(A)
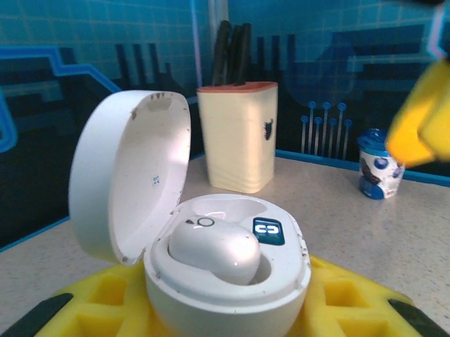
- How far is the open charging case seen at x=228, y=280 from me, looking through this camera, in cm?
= 5.5
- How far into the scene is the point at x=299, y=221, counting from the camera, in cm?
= 45.0
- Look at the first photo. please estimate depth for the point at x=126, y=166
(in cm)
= 6.8
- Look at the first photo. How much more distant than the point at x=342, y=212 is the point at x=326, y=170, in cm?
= 16.0
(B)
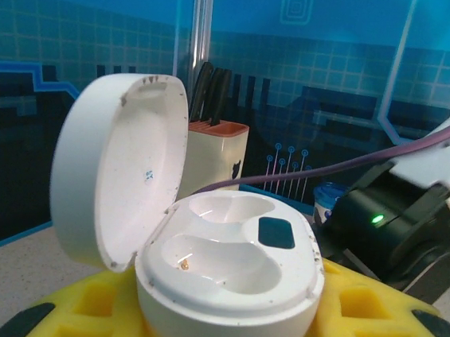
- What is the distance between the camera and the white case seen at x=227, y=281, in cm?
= 5.8
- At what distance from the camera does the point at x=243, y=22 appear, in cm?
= 79.7
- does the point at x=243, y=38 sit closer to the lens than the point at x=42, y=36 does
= nope
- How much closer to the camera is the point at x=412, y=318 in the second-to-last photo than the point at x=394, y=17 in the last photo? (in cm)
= 58.2
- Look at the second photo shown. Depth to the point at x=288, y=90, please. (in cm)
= 78.4
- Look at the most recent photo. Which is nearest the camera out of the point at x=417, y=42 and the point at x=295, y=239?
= point at x=295, y=239
